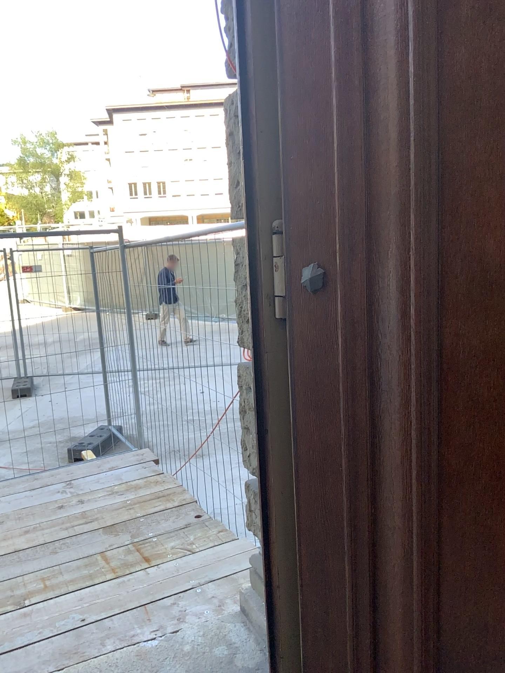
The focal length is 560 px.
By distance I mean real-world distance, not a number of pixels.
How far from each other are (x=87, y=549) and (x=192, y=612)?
0.86m

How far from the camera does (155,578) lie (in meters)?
2.69

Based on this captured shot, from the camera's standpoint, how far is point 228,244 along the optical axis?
2.89 meters

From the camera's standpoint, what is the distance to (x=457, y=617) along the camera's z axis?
3.71 feet

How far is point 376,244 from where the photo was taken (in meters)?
1.13

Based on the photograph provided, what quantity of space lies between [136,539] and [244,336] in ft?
7.01

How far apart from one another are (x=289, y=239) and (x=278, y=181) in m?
0.14

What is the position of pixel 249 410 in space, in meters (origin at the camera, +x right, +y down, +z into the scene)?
(0.00, 0.21, 1.44)

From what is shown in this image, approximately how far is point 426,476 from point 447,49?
2.61 ft

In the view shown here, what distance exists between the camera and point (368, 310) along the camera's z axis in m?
1.17

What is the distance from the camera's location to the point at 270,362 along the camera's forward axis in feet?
4.46

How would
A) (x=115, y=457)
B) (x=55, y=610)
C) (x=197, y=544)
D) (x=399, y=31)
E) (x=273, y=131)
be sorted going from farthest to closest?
(x=115, y=457)
(x=197, y=544)
(x=55, y=610)
(x=273, y=131)
(x=399, y=31)

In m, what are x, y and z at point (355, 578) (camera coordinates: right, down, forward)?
(0.24, 0.57, 1.27)

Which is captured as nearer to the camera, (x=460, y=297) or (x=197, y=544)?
(x=460, y=297)

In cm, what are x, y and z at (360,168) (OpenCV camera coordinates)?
(22, -32, 113)

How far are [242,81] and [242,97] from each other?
0.13 feet

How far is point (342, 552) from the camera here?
4.21ft

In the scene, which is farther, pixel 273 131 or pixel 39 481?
pixel 39 481

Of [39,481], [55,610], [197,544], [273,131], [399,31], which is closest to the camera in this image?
[399,31]

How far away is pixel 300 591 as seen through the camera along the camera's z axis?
4.78 ft

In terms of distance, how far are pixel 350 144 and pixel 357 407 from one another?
1.80 ft

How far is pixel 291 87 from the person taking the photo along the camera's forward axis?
1.20 m
